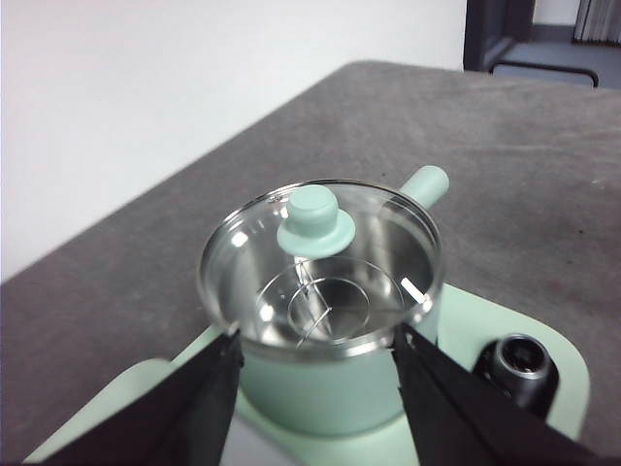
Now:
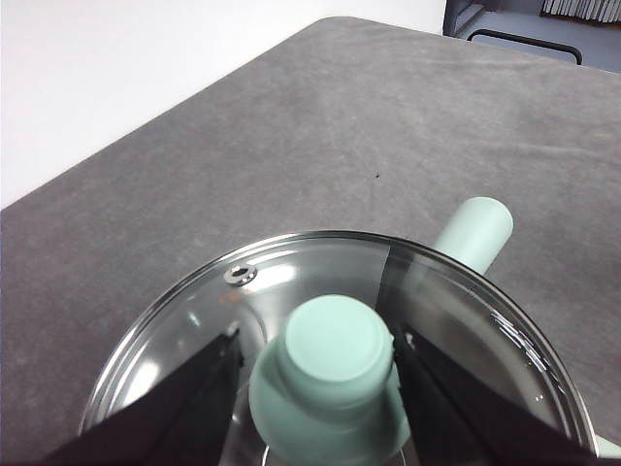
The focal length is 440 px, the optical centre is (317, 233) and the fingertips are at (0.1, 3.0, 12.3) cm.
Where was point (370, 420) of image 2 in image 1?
[331, 236]
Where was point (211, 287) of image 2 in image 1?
[262, 204]
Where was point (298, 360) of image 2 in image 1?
[294, 204]
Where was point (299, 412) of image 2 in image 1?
[299, 237]
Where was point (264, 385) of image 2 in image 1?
[284, 231]
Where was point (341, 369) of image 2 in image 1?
[312, 205]
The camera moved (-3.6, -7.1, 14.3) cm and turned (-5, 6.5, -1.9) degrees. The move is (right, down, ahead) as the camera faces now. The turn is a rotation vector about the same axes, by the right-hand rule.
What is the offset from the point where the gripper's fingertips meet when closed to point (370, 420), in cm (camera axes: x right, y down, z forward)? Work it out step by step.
Same point in image 1: (331, 236)
Lens distortion: small
Without the rotation = (331, 236) rotated by (5, -6.5, 1.9) degrees = (281, 197)
Shift in y = 197 - 420 = -223 px
Pixels from centre = 197 - 233 = -36 px
Depth = (focal length × move down - pixels from centre × move ahead) / shift = (440 × (-7.1) - (-36) × 14.3) / (-223) = (-3124 - (-514.8)) / (-223) = -2609.2 / (-223) = 11.7 cm
Right of the camera = (x - centre x) × depth / focal length = (370 - 317) × 11.7 / 440 = 1.4 cm
Down from the camera = (y - centre y) × depth / focal length = (420 - 233) × 11.7 / 440 = 5.0 cm
From the fingertips = (right, down, depth) - fingertips = (1.4, 5.0, 11.7) - (0.1, 3.0, 12.3) = (1.3, 2.0, -0.6) cm
Between the fingers? maybe
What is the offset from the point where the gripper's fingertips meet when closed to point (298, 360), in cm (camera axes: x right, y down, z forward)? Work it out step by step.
Same point in image 1: (294, 204)
Lens distortion: small
Without the rotation = (294, 204) rotated by (5, -6.5, 1.9) degrees = (245, 163)
Shift in y = 163 - 360 = -197 px
Pixels from centre = 163 - 233 = -70 px
Depth = (focal length × move down - pixels from centre × move ahead) / shift = (440 × (-7.1) - (-70) × 14.3) / (-197) = (-3124 - (-1001)) / (-197) = -2123 / (-197) = 10.8 cm
Right of the camera = (x - centre x) × depth / focal length = (298 - 317) × 10.8 / 440 = -0.5 cm
Down from the camera = (y - centre y) × depth / focal length = (360 - 233) × 10.8 / 440 = 3.1 cm
From the fingertips = (right, down, depth) - fingertips = (-0.5, 3.1, 10.8) - (0.1, 3.0, 12.3) = (-0.6, 0.1, -1.5) cm
Between the fingers? yes
